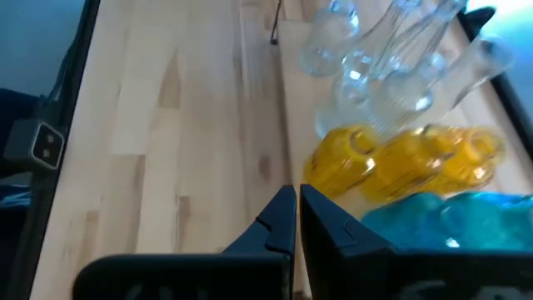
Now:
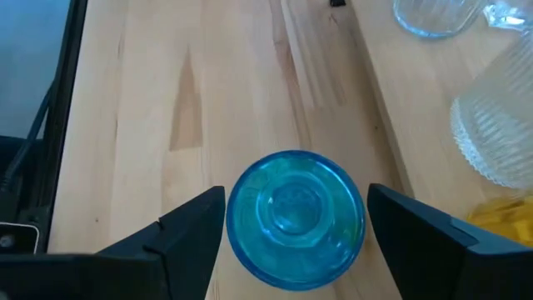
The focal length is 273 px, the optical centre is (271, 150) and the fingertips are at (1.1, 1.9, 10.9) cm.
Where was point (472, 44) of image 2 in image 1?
[333, 82]
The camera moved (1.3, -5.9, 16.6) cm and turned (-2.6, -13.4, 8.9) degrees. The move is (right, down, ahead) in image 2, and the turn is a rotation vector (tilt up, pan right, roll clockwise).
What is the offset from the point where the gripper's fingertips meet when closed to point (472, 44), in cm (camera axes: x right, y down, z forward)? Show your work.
In image 1: (333, 82)
Lens distortion: small
With the camera's turn undone = (333, 82) rotated by (2.6, 13.4, -8.9) degrees = (393, 48)
Disparity in x = 393 - 472 = -79 px
Pixels from centre = 393 - 271 = 122 px
Depth = (focal length * move right - pixels from centre * move ahead) / disparity = (273 * 1.3 - 122 * 16.6) / (-79) = (354.9 - 2025.2) / (-79) = -1670.3 / (-79) = 21.1 cm
Right of the camera ≈ 15.8 cm
Down from the camera ≈ -8.3 cm
Offset = (right, down, depth) - fingertips = (15.8, -8.3, 21.1) - (1.1, 1.9, 10.9) = (14.7, -10.2, 10.2) cm
Between the fingers? no
